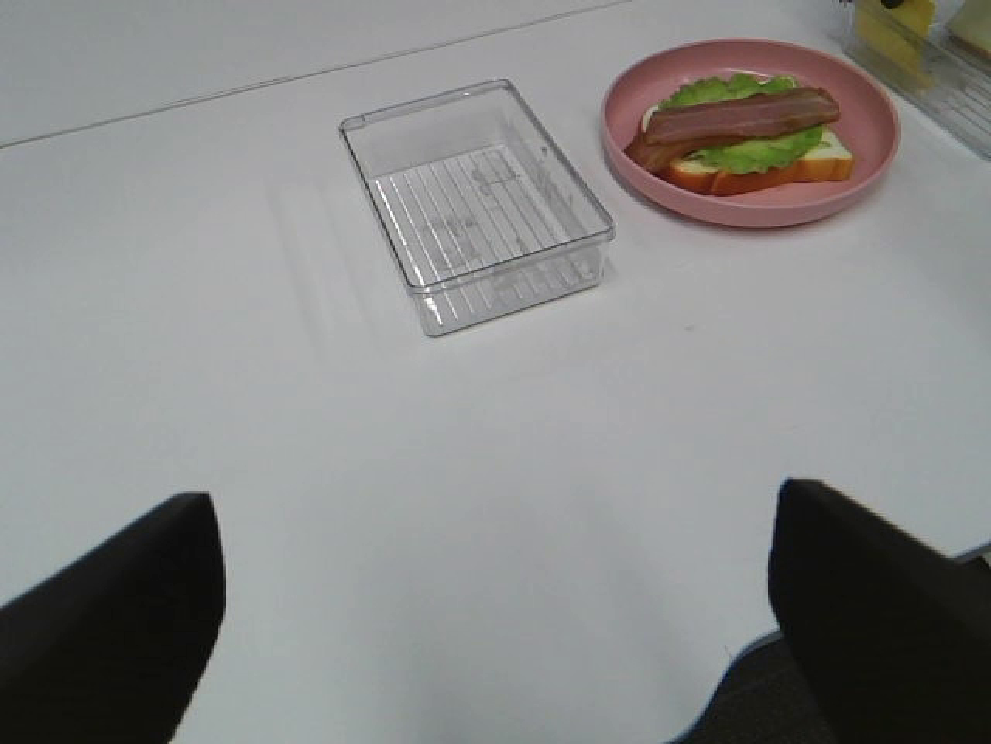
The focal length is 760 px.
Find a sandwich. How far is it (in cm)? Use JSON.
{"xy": [737, 135], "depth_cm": 53.7}
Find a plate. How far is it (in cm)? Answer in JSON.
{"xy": [869, 130], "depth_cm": 55.9}
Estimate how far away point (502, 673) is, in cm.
34.2
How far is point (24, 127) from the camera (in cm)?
65.2
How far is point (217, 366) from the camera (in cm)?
46.8
